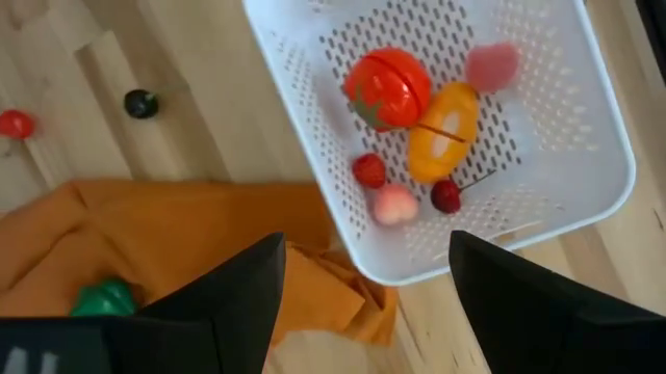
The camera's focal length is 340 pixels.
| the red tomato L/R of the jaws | right |
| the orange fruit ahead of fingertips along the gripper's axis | 0.12 m |
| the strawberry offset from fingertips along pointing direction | 0.14 m |
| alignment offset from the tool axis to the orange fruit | right by 0.05 m; up by 0.01 m |
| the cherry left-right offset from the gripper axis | right by 0.06 m |
